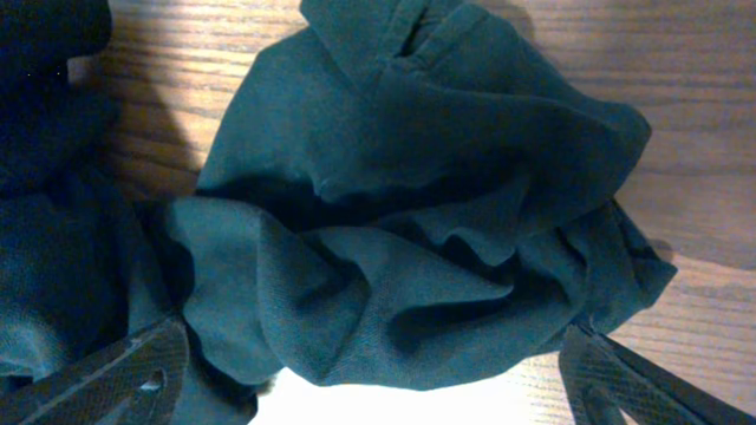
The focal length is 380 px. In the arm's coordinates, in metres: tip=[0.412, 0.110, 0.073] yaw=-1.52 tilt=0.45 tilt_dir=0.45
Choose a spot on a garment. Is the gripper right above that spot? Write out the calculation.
Garment: pixel (397, 237)
Where the gripper would land: (393, 312)
Gap right in the picture ≈ 0.000 m
Gap up in the picture ≈ 0.025 m
Picture right, in the arm's axes = (cos(yaw), sin(yaw)) = (cos(-1.52), sin(-1.52)) = (0.051, -0.999)
Picture up, in the arm's axes = (-sin(yaw), cos(yaw)) = (0.999, 0.051)
Move = gap right · picture right + gap up · picture up = 0.000 · (0.051, -0.999) + 0.025 · (0.999, 0.051) = (0.025, 0.001) m
Goal = tip + move = (0.412, 0.110) + (0.025, 0.001) = (0.437, 0.111) m
Distance to move = √(0.025² + 0.001²) = 0.025 m
Lined up (within 0.02 m)? 0.025 ≥ 0.02, so no
